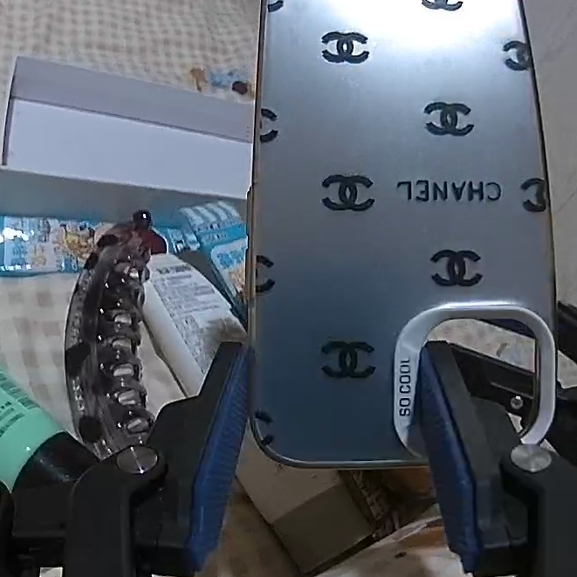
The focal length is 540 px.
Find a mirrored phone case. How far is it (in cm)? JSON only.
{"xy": [397, 168], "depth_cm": 12.8}
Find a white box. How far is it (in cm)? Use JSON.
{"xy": [120, 143], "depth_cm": 39.1}
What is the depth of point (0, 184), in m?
0.229
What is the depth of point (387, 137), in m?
0.129
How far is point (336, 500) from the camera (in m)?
0.183
